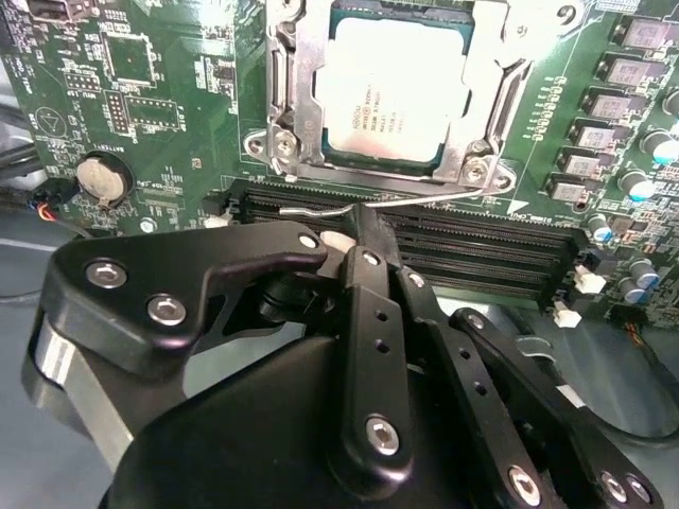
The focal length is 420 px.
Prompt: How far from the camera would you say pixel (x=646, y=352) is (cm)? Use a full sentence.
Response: Pixel (x=646, y=352) is at a depth of 18.2 cm.

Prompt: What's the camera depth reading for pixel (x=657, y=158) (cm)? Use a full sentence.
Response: Looking through the camera, pixel (x=657, y=158) is about 13.8 cm away.

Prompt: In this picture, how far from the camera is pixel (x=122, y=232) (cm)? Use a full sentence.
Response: Pixel (x=122, y=232) is at a depth of 20.1 cm.

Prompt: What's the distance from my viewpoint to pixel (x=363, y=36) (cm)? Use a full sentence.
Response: Pixel (x=363, y=36) appears at a camera distance of 12.8 cm.

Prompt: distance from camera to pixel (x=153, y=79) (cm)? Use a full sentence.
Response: Pixel (x=153, y=79) appears at a camera distance of 15.2 cm.

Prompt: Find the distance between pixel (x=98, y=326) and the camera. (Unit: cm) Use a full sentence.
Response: The distance from the camera to pixel (x=98, y=326) is 6.5 cm.

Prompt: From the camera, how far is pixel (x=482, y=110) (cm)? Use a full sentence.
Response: Pixel (x=482, y=110) lies at roughly 13.9 cm from the camera.

